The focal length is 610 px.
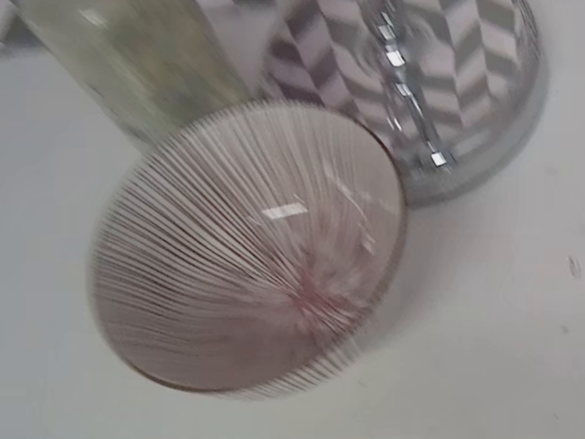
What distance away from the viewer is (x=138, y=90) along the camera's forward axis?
0.304 metres

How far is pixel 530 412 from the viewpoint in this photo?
0.216 meters

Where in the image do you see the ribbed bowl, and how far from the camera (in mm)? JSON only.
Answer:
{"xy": [249, 259], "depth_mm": 285}

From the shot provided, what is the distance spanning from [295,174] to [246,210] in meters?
0.027

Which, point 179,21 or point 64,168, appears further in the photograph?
point 64,168

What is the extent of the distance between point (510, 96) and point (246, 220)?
0.132 meters

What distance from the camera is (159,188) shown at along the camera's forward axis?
10.82 inches

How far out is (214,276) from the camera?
0.280 meters

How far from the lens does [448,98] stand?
29.8cm

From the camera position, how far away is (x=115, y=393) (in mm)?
295

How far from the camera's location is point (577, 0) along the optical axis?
0.331 m

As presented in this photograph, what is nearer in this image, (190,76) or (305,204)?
(305,204)

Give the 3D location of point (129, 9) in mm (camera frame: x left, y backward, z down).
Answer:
(54, -289, -70)

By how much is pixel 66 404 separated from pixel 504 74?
242 mm

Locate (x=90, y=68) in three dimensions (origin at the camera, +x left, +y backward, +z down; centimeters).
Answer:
(7.1, -29.7, -5.0)

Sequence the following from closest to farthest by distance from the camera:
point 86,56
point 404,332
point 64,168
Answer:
point 404,332 < point 86,56 < point 64,168

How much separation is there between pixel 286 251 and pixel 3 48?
0.278 m

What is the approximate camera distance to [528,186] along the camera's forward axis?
0.276 m
